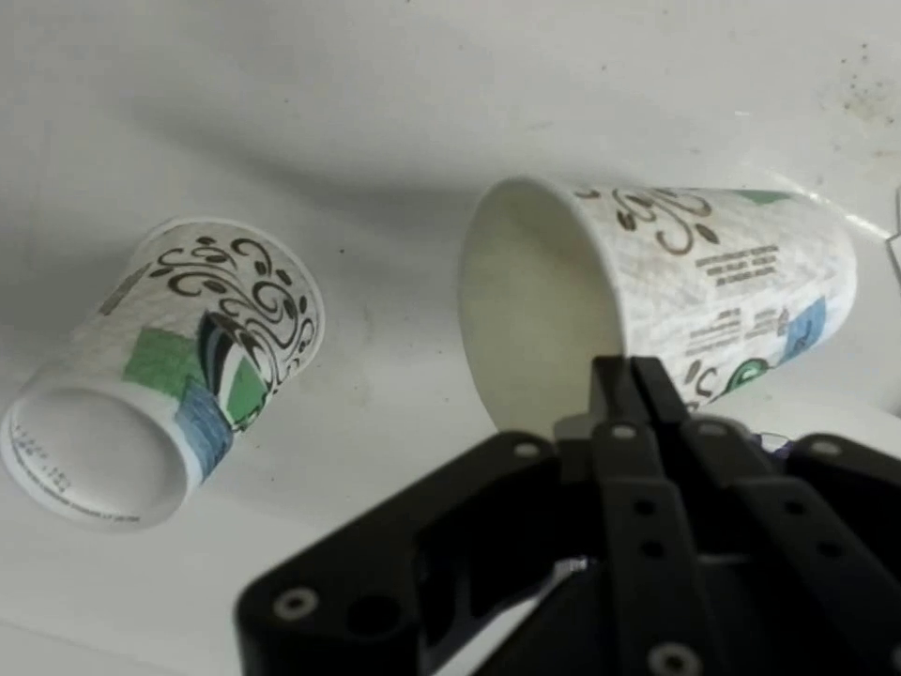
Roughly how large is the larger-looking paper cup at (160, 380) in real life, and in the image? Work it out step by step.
Actual size ≈ 13.0 cm
Edges: (54, 511), (274, 242)
Size in the image = √((274 − 54)² + (511 − 242)²) = 348 px
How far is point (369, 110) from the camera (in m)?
0.273
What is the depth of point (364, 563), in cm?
9.2
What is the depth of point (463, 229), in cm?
29.6
